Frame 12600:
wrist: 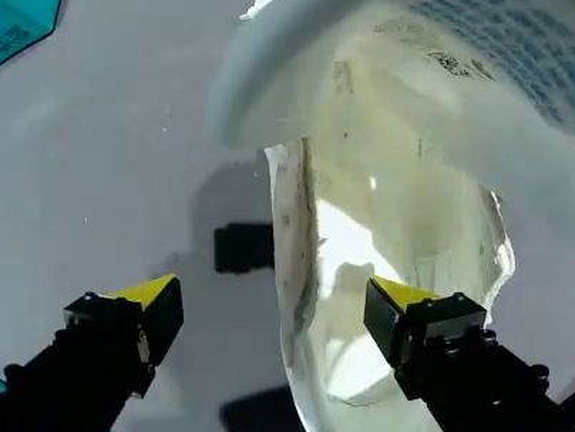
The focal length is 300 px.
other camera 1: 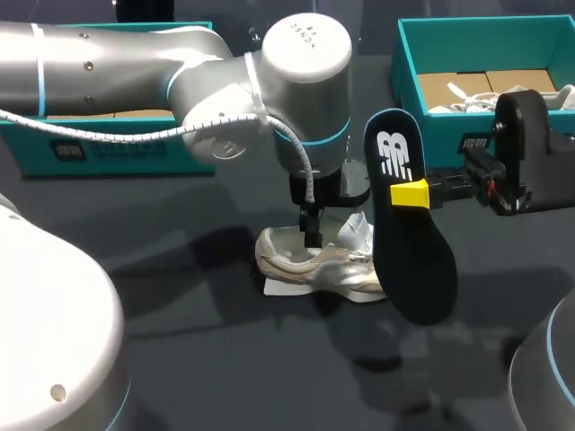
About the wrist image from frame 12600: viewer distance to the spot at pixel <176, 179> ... 18 cm
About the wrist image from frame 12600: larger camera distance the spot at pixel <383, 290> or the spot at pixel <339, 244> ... The spot at pixel <339, 244>
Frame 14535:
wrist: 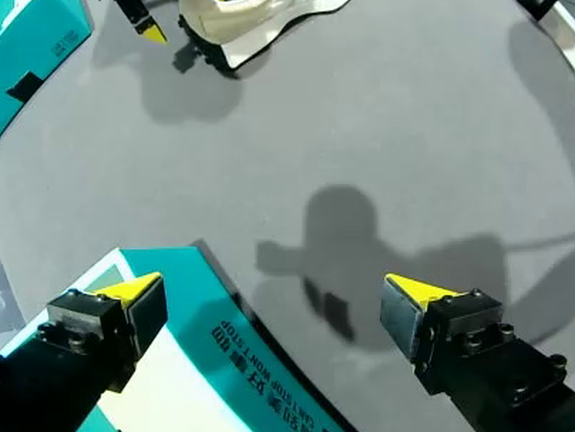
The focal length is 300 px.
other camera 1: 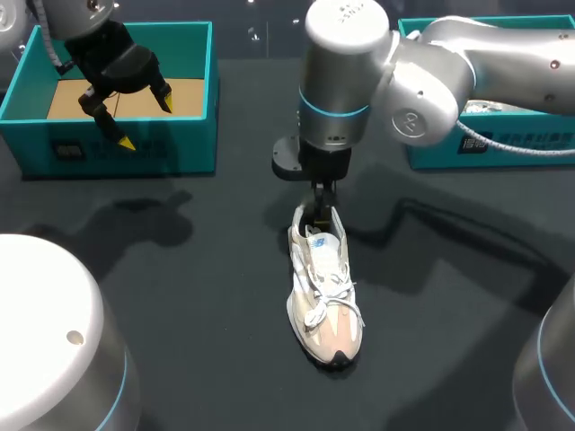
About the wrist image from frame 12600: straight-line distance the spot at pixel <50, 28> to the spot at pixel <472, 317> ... 34 cm
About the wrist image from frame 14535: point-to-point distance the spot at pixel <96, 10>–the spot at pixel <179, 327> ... 54 cm
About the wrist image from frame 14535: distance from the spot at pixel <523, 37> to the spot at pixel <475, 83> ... 16 cm
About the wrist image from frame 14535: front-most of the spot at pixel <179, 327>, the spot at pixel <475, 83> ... The spot at pixel <179, 327>
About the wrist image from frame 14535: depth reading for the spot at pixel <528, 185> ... 28 cm
